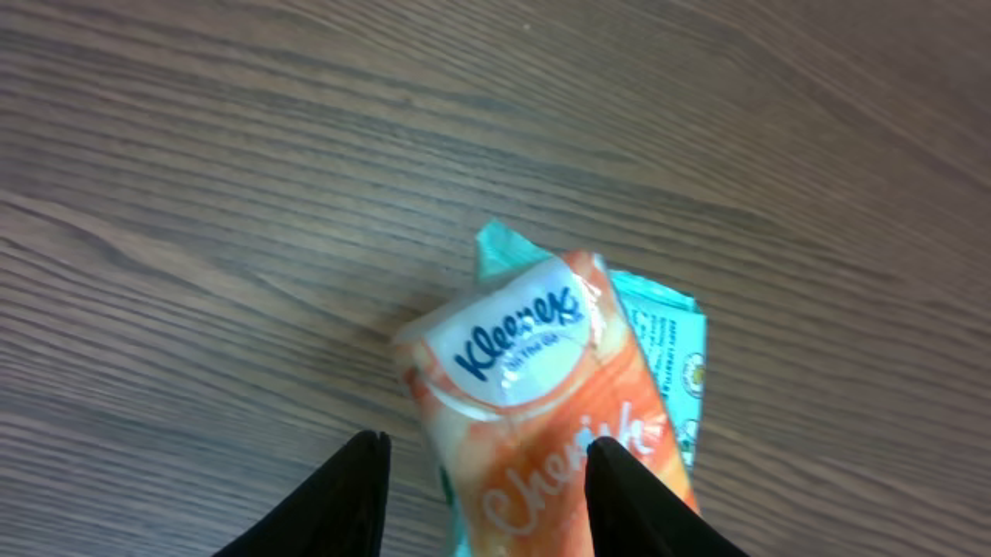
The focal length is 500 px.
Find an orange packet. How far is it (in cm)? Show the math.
Pixel: (524, 372)
Opposite edges: (441, 460), (649, 376)
Size in pixels = √((649 - 441)² + (460 - 376)²) = 224 px
Real size ≈ 5.0 cm
Distance from the camera = focal length · real size / size in pixels = 500 · 5.0 / 224 = 11.2 cm
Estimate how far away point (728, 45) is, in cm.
29.1
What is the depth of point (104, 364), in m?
0.205
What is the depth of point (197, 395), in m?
0.212
